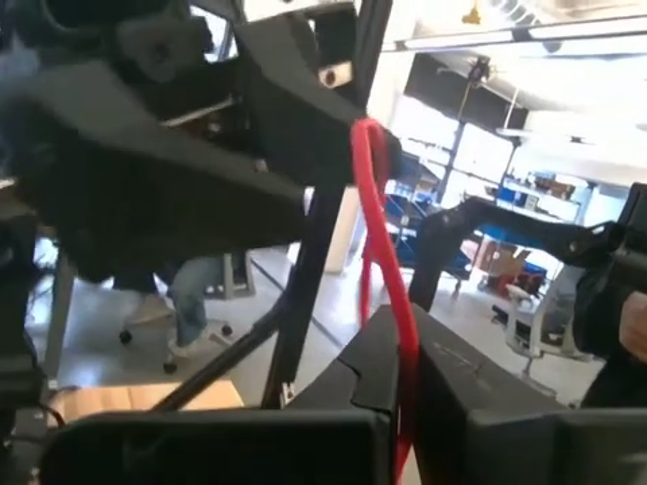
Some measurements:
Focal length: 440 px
[request] How do point 546,33 and point 236,325 compare, which is closer to the camera?
[reply] point 546,33
[request] How do point 251,407 and point 72,158 compare, which is closer to the camera?
[reply] point 72,158
[request] How do point 599,78 and point 427,178 compare, which is closer to the camera?
[reply] point 599,78
[request] Looking at this photo, what's the depth of point 547,163, in metres? Digits only.
[reply] 4.74
